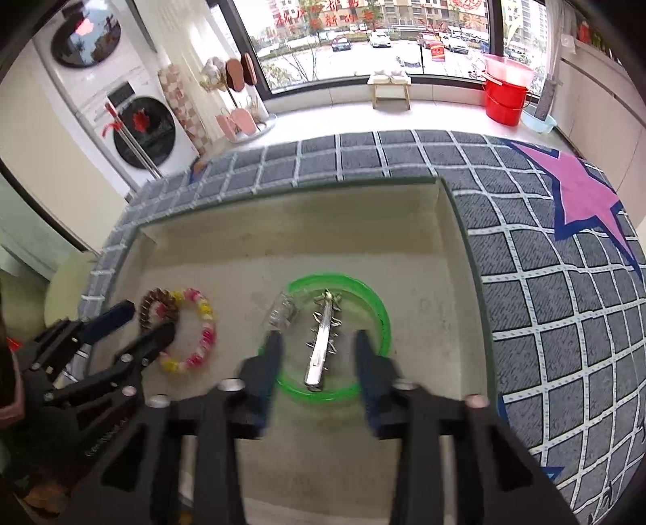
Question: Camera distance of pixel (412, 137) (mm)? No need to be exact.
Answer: 223 mm

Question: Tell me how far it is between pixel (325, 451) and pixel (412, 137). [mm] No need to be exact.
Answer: 286 mm

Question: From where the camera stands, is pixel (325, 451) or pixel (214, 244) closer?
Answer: Pixel (325, 451)

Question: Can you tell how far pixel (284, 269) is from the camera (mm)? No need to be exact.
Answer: 175 mm

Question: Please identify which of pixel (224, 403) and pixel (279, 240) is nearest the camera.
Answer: Pixel (224, 403)

